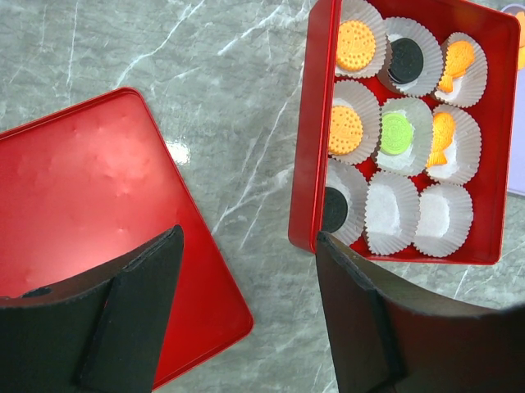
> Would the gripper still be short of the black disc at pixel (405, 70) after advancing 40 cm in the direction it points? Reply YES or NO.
NO
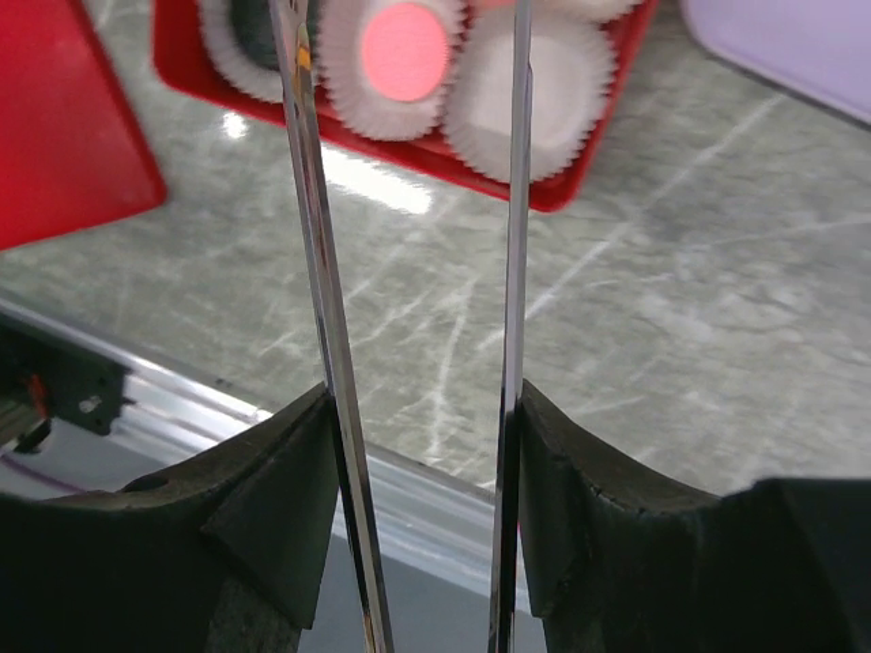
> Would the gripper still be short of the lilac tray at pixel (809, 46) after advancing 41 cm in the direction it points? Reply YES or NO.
NO
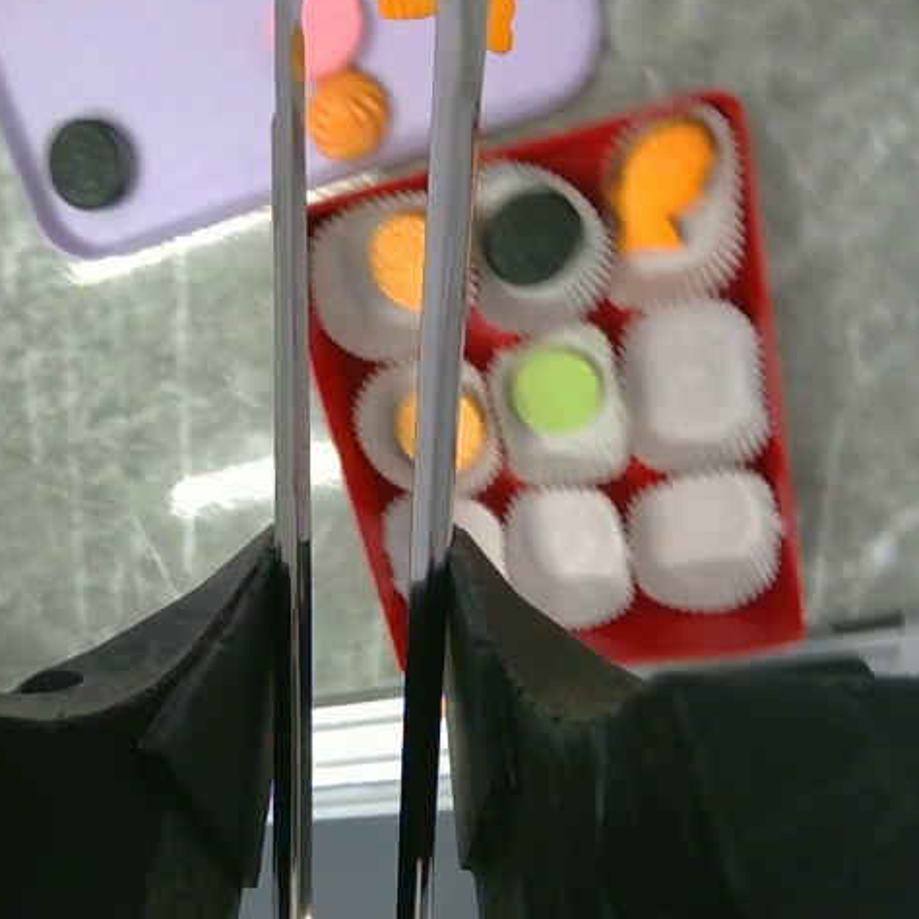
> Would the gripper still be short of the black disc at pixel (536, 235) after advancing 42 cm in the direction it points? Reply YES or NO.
NO
